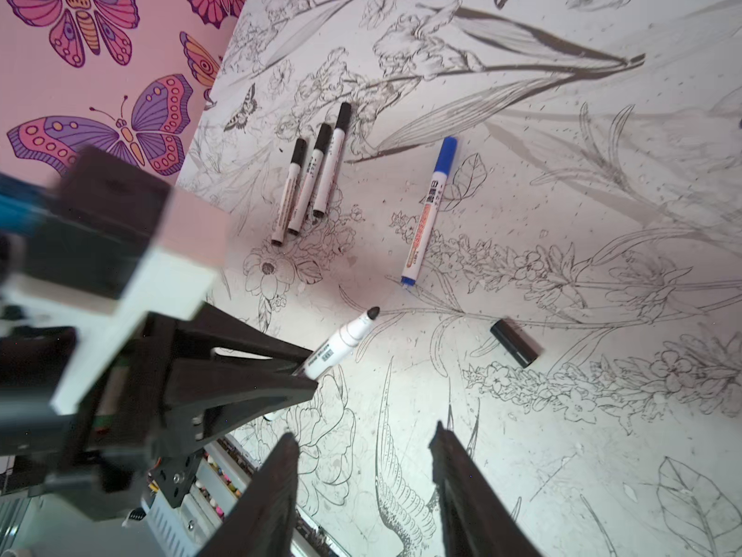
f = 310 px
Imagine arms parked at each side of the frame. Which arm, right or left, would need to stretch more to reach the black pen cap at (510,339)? Left
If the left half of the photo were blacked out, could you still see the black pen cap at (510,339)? Yes
